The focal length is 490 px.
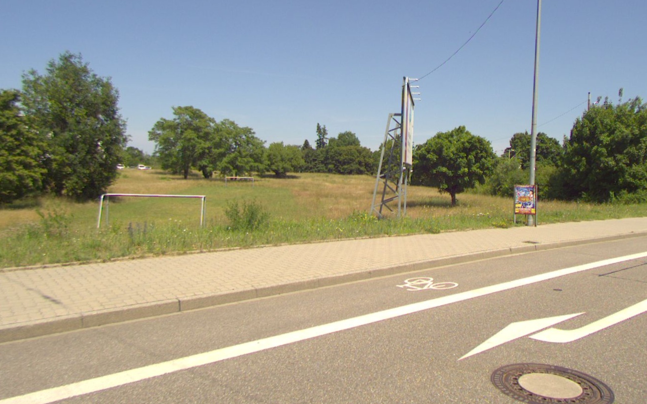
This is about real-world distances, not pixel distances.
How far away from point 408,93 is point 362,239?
15446 millimetres

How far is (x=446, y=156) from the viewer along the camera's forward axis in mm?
40880

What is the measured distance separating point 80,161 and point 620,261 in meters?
45.3

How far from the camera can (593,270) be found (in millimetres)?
8037

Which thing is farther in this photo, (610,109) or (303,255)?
(610,109)

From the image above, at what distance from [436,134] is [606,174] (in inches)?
722

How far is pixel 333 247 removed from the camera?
9.40 metres

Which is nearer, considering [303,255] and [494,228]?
[303,255]

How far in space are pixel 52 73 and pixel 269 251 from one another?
150 ft

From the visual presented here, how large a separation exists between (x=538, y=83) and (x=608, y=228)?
15.5ft

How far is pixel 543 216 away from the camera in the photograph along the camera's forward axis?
16601mm

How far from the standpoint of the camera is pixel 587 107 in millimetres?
50570

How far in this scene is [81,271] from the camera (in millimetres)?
6936

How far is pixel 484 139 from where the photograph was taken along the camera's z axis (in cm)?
4169

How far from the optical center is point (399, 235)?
1148 centimetres

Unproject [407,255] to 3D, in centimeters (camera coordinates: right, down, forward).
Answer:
(151, 91, 872)

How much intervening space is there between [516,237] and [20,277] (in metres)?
9.98

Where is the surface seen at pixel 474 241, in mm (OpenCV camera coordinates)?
(3314, 824, 10689)

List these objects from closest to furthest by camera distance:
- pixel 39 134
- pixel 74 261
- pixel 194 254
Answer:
pixel 74 261 < pixel 194 254 < pixel 39 134

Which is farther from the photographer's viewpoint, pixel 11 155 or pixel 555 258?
pixel 11 155

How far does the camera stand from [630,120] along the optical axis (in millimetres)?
47456

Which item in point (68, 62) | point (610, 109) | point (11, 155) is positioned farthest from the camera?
point (610, 109)

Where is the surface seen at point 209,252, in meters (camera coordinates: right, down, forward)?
(-1.94, 0.83, 8.60)
